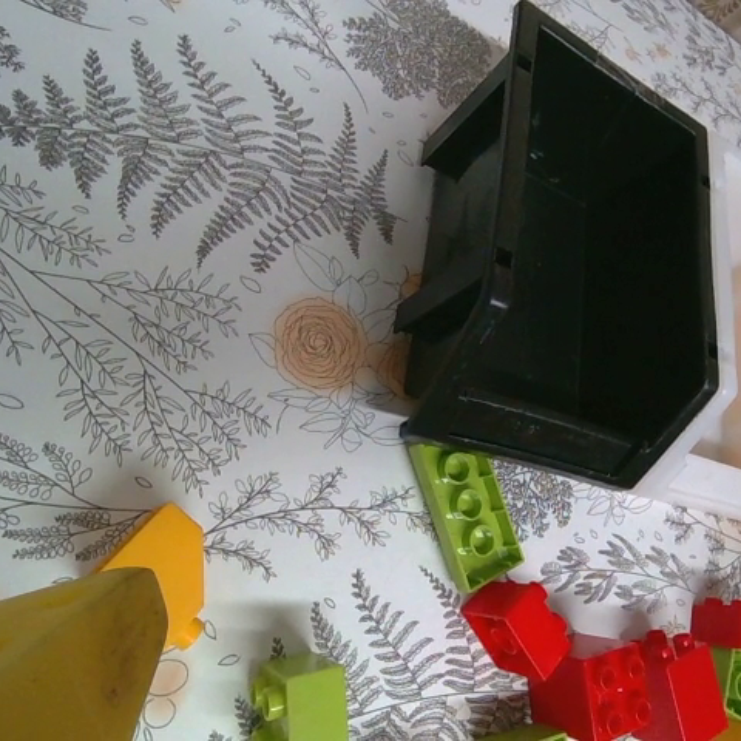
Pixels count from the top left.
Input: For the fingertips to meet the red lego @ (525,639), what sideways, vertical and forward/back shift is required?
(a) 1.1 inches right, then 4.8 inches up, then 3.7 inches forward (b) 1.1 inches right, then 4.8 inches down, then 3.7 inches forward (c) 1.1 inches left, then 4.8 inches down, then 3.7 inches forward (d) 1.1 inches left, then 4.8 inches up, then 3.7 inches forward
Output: (b) 1.1 inches right, then 4.8 inches down, then 3.7 inches forward
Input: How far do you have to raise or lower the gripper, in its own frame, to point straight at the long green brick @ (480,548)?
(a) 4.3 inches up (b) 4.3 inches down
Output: (b) 4.3 inches down
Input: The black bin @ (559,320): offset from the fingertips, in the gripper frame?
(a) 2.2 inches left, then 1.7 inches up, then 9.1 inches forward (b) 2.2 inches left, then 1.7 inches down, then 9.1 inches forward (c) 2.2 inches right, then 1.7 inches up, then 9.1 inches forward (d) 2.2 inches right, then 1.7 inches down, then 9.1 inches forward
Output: (d) 2.2 inches right, then 1.7 inches down, then 9.1 inches forward
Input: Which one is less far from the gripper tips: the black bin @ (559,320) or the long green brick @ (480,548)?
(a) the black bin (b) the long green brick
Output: (b) the long green brick
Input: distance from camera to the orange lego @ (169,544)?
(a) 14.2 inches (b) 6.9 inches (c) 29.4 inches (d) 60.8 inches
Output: (b) 6.9 inches
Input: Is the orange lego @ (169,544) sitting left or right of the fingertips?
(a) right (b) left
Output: (b) left
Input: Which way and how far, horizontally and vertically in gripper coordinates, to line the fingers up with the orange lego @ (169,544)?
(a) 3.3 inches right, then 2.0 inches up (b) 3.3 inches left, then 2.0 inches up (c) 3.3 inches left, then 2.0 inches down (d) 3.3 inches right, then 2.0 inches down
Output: (c) 3.3 inches left, then 2.0 inches down
